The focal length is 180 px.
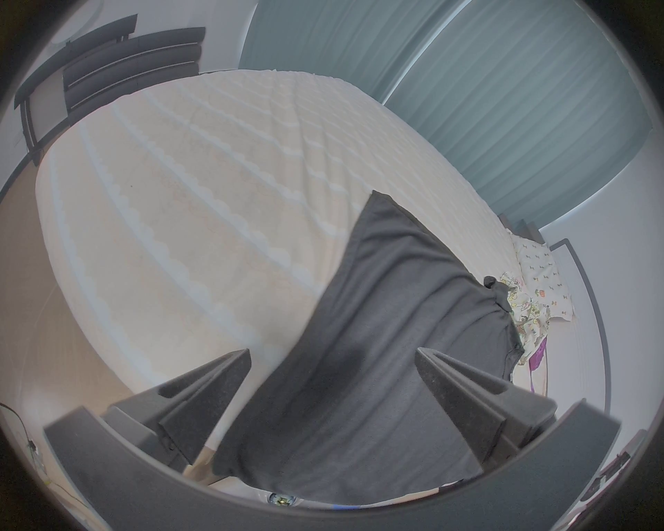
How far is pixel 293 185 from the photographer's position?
0.740 ft

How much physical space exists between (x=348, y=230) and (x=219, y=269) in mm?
161

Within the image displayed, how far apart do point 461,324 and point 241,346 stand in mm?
337

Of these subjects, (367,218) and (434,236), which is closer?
(367,218)

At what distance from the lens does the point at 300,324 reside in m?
0.160

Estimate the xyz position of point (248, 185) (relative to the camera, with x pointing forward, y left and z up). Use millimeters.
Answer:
(196, 102, 98)

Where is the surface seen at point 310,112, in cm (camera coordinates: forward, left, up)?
(35.9, 5.2, 37.7)

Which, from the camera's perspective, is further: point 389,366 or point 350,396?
point 389,366

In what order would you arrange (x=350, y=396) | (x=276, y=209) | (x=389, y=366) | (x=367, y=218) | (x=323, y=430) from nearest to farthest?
(x=323, y=430), (x=350, y=396), (x=389, y=366), (x=276, y=209), (x=367, y=218)

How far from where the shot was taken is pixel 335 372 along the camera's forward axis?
146 millimetres

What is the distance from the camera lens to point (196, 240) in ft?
0.477

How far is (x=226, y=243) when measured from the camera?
0.520ft

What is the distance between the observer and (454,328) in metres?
0.254

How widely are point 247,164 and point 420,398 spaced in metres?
0.376

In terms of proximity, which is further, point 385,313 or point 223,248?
point 385,313

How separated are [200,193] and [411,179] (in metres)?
0.466

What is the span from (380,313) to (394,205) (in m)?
0.194

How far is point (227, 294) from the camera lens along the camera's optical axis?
0.142 meters

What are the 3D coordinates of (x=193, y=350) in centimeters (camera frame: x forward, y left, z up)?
(11.2, 10.9, -6.7)

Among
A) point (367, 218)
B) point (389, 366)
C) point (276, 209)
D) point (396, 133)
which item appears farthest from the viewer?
point (396, 133)

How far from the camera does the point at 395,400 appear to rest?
16.0 centimetres

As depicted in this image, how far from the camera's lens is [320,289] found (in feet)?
0.599

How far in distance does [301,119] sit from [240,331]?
0.418 metres
